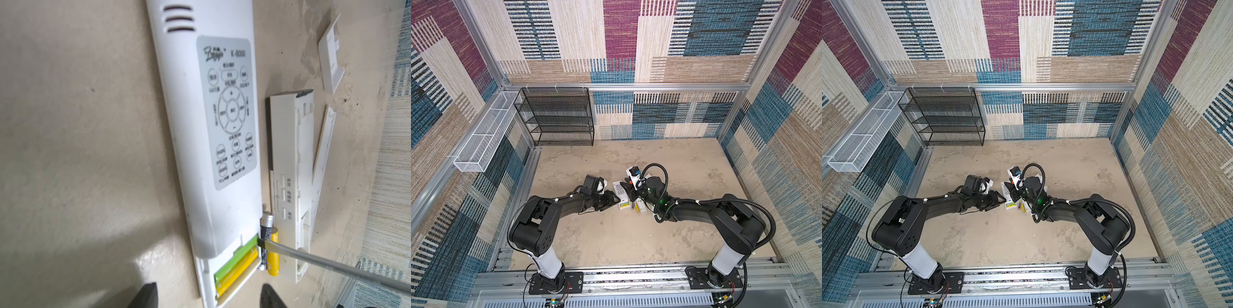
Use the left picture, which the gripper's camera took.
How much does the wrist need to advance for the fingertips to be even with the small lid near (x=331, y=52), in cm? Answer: Something like 16.9cm.
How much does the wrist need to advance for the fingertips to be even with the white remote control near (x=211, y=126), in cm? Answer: Something like 2.6cm.
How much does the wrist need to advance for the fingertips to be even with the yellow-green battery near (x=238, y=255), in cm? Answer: Something like 3.1cm.
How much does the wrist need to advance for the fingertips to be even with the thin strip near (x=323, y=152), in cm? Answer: Something like 15.9cm.
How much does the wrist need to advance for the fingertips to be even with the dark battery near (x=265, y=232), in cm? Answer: Something like 6.1cm.
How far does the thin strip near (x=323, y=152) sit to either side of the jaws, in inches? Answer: 5.3in right, roughly.
